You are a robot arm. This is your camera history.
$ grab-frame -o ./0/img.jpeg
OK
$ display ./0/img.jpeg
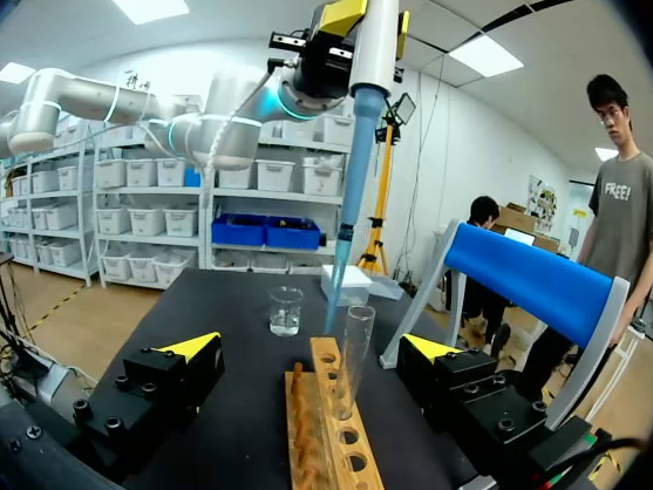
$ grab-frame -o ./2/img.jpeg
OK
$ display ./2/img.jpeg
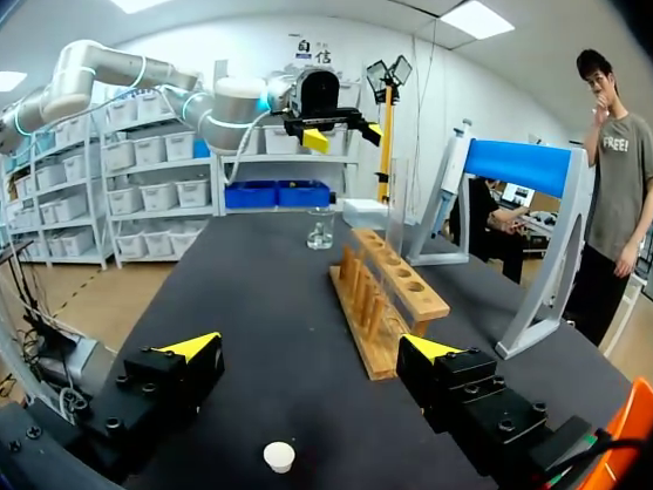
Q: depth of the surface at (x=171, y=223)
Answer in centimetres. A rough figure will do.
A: About 205 cm.
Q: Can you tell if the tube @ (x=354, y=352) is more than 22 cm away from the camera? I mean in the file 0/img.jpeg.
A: No.
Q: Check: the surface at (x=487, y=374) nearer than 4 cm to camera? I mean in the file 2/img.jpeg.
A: No.
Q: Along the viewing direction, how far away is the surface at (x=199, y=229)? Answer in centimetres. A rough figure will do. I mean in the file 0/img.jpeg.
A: About 178 cm.
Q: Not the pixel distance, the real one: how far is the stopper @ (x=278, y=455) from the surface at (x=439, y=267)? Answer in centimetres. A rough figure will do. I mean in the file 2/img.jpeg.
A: About 47 cm.
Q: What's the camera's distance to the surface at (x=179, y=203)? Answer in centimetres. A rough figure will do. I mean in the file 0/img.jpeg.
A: About 208 cm.
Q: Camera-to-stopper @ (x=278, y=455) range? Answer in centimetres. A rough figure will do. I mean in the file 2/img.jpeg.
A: About 12 cm.
